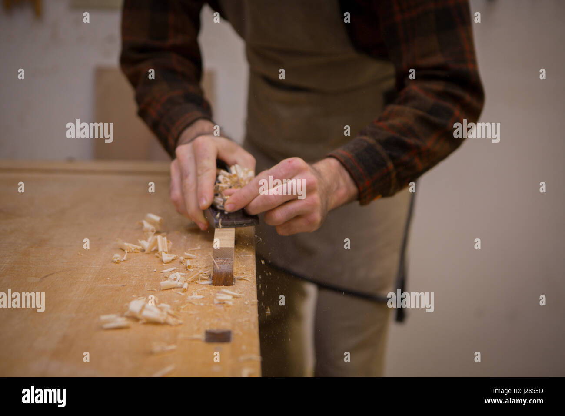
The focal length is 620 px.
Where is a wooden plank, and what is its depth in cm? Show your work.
Pixel: (223, 256)
Edge pixels: (221, 285), (224, 228)
Apparent size = √((224 − 221)² + (285 − 228)²) = 57 px
Real size ≈ 9.0 cm
Depth = focal length × real size / apparent size = 620 × 9.0 / 57 = 97.9 cm
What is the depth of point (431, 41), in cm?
118.4
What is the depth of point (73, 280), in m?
0.954
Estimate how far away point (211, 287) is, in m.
0.944
